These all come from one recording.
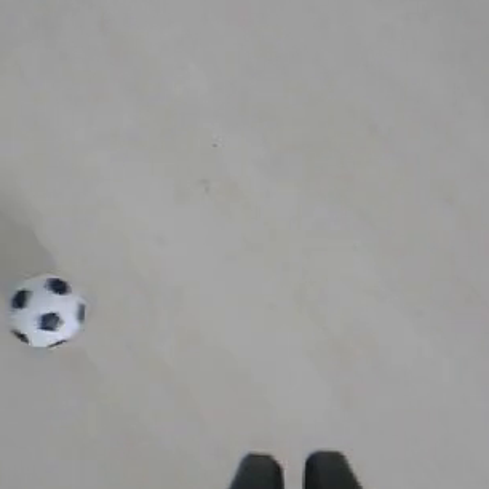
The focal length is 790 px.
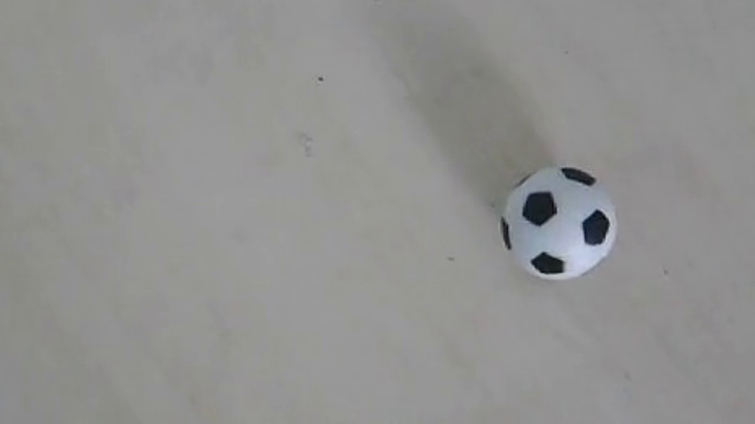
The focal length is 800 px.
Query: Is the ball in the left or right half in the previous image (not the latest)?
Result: left
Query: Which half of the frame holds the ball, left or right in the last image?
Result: right
